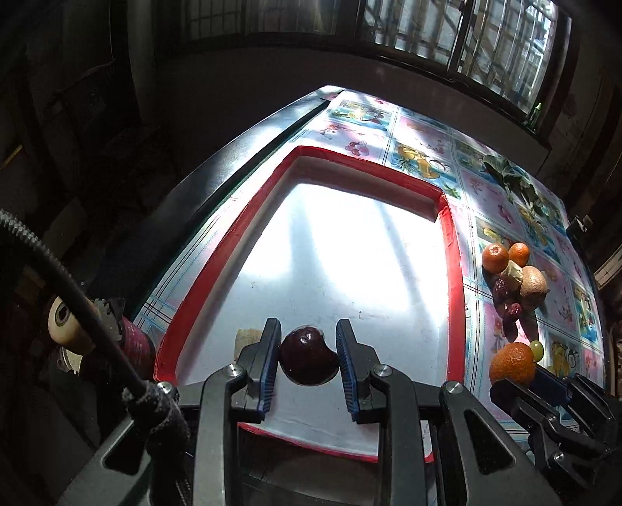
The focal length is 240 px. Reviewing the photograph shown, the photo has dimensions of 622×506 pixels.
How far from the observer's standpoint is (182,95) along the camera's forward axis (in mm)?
1231

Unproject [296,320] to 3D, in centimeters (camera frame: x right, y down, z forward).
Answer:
(-0.9, 4.4, 18.2)

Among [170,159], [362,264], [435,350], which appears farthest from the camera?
[170,159]

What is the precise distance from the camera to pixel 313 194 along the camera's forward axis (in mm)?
270

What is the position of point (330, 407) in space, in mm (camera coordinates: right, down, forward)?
(15, 101, 145)

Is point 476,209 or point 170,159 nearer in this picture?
point 476,209

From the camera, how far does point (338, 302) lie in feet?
0.638

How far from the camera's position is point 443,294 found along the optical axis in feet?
0.684

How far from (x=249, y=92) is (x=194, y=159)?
0.662 m

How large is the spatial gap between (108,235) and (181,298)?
1364 mm

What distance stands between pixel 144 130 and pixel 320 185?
4.581 feet

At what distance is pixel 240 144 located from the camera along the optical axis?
0.322 metres

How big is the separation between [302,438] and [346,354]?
91 mm

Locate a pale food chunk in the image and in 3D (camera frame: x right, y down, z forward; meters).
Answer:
(245,338), at (-0.040, 0.047, 0.142)

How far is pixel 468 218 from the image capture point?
0.287 m

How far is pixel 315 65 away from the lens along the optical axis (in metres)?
1.001

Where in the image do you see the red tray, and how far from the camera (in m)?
(453, 249), 0.212 m

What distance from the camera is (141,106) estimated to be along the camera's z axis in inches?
41.61

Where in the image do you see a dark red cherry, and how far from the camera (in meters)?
[307, 360], 0.105 meters

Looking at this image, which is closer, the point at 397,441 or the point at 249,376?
the point at 397,441
